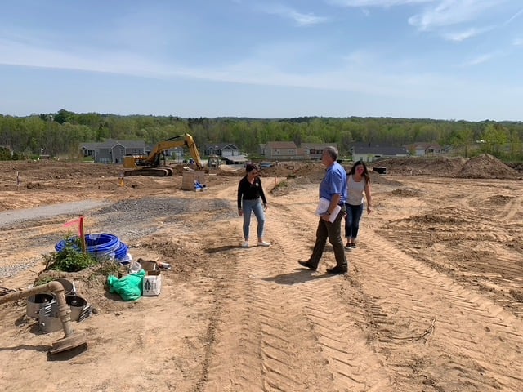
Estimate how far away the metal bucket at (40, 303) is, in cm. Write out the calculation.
Edge pixels: (49, 294), (29, 317)
Actual size ≈ 34.5 cm
Apparent size = √((49 − 29)² + (317 − 294)²) = 30 px
Focal length ≈ 420 px
Depth = focal length × actual size / apparent size = 420 × 34.5 / 30 = 483.0 cm
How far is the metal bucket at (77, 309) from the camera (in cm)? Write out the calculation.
Edge pixels: (76, 295), (76, 321)
Actual size ≈ 30.1 cm
Apparent size = 321 − 295 = 26 px
Depth = focal length × actual size / apparent size = 420 × 30.1 / 26 = 486.2 cm
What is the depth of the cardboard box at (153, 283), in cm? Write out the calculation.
Edge pixels: (152, 270), (152, 296)
Actual size ≈ 33.8 cm
Apparent size = 296 − 270 = 26 px
Depth = focal length × actual size / apparent size = 420 × 33.8 / 26 = 546.0 cm
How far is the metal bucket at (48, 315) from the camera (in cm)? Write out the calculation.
Edge pixels: (47, 304), (53, 332)
Actual size ≈ 30.5 cm
Apparent size = √((53 − 47)² + (332 − 304)²) = 29 px
Depth = focal length × actual size / apparent size = 420 × 30.5 / 29 = 441.7 cm
